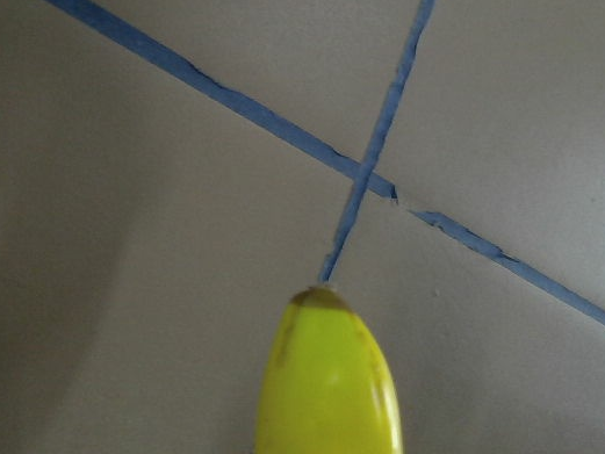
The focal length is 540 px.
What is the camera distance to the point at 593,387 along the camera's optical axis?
43.3 centimetres

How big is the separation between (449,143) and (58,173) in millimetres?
224

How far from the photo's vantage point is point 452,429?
1.166 ft

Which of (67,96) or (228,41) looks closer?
(67,96)

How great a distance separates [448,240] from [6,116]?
0.252m

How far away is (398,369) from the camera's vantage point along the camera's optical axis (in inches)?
12.90

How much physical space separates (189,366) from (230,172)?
0.315 feet

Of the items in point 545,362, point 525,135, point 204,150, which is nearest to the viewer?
point 204,150

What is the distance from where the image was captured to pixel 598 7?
39.8 centimetres

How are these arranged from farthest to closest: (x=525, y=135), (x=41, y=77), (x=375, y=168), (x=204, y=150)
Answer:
(x=525, y=135), (x=375, y=168), (x=204, y=150), (x=41, y=77)

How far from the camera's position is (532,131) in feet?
1.218

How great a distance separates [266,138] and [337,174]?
4.7 cm

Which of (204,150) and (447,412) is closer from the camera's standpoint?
(204,150)

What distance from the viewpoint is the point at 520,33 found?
358 mm

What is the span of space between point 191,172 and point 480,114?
0.195 meters

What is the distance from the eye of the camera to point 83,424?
238mm

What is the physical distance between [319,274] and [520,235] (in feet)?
0.534

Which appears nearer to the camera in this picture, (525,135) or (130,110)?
(130,110)

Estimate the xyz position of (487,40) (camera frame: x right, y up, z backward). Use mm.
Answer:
(117, 118, -342)

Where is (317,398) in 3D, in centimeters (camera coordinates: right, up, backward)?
(0.4, -4.2, -13.3)

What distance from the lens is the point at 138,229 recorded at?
0.243 m

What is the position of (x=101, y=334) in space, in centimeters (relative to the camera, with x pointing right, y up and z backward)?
(-8.9, -4.8, -23.8)

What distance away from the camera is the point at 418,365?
33.6cm
